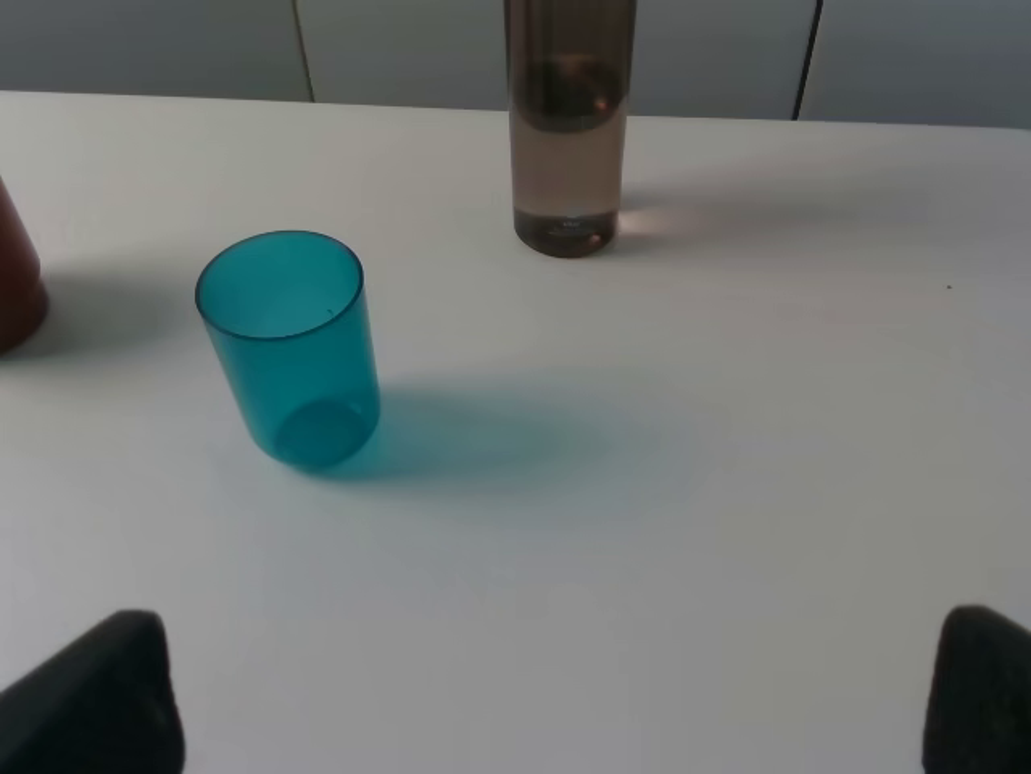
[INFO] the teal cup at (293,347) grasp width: 63 millimeters.
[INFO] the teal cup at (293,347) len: 113 millimeters.
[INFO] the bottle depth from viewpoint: 509 millimeters.
